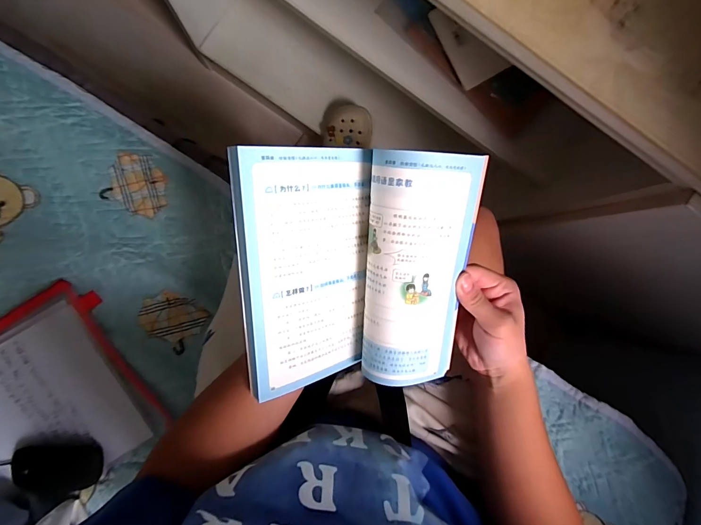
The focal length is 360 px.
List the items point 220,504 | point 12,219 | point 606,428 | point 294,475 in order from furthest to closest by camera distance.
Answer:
point 606,428
point 12,219
point 294,475
point 220,504

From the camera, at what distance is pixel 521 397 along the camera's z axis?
1.141 ft

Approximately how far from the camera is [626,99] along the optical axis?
0.318 meters

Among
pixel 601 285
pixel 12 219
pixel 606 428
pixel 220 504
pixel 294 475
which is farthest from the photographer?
pixel 601 285

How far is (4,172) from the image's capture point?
472mm

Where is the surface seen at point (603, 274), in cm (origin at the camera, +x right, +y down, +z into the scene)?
(49.2, 2.4, 69.6)

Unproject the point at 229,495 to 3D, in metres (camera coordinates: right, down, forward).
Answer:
(-0.091, 0.176, 0.270)

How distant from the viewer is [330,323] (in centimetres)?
33.1

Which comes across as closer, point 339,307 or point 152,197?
point 339,307

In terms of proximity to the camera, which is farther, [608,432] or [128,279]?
[608,432]

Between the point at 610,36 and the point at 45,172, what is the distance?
667mm

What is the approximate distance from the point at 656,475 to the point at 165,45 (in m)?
1.456

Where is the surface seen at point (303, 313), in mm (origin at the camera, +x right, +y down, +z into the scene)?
(-41, 44, 311)

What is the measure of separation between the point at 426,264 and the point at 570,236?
592mm

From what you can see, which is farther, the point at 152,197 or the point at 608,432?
the point at 608,432

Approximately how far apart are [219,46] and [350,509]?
3.254 feet

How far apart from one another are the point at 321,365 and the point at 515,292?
198mm

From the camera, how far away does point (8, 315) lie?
1.525 feet

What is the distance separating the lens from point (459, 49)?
573 millimetres

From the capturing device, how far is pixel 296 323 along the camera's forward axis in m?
0.309

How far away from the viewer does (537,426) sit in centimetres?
35.0

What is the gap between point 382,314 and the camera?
0.316 metres

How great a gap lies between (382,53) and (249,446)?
64.3 centimetres
